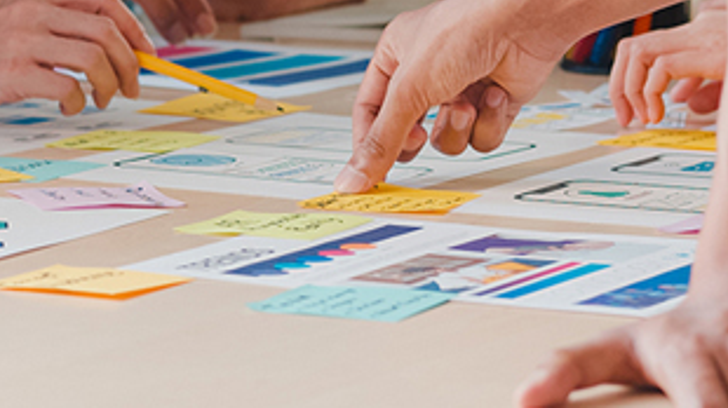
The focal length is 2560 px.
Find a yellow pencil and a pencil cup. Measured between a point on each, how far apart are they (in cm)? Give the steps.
Yellow pencil: at (207, 83), depth ≈ 148.3 cm
Pencil cup: at (611, 36), depth ≈ 164.4 cm
Difference in the image plane ≈ 25.3 cm
Depth difference = 164.4 - 148.3 = 16.1 cm
Total distance = √(difference in the image plane² + depth difference²) = √(25.3² + 16.1²) = 30.0 cm
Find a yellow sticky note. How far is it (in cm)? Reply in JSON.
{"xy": [85, 282], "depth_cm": 107.5}
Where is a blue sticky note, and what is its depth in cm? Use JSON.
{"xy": [353, 303], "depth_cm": 103.9}
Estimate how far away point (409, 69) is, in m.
1.265
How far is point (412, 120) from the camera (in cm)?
126.4
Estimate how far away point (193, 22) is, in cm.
175.8
